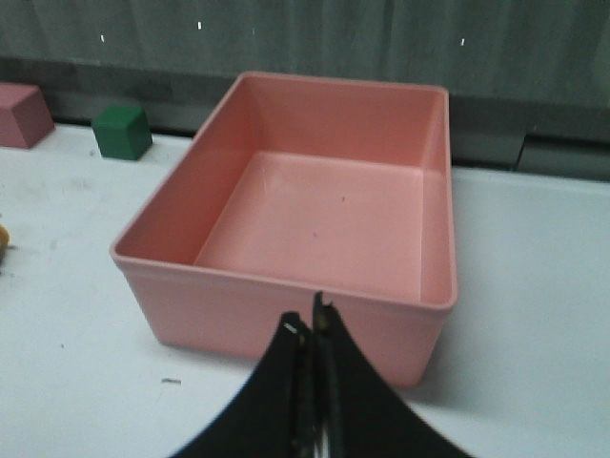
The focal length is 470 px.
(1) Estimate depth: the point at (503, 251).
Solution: Around 18.7 inches.
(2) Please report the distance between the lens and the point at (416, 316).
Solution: Around 11.7 inches.
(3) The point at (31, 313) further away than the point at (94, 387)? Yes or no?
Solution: Yes.
